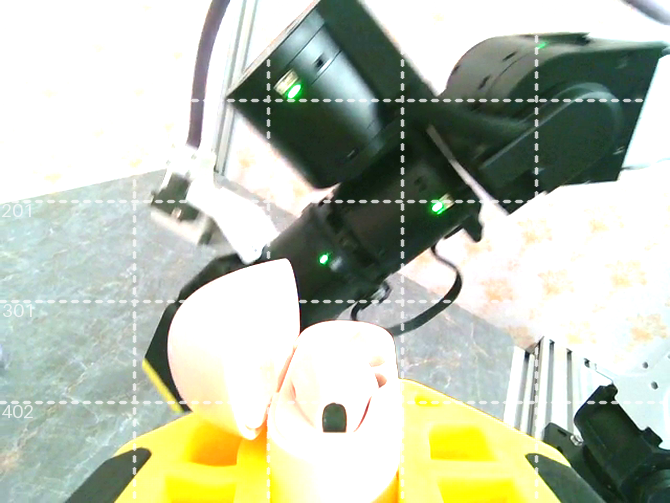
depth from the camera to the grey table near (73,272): 49.2 centimetres
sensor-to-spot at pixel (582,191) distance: 61.2 centimetres
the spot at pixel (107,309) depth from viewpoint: 46.1 centimetres
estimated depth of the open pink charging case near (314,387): 5.8 centimetres
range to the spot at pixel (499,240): 69.0 centimetres
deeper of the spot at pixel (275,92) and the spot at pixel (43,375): The spot at pixel (43,375)
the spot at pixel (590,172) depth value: 18.5 centimetres
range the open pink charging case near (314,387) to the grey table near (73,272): 53.1 centimetres
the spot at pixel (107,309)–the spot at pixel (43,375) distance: 10.1 centimetres
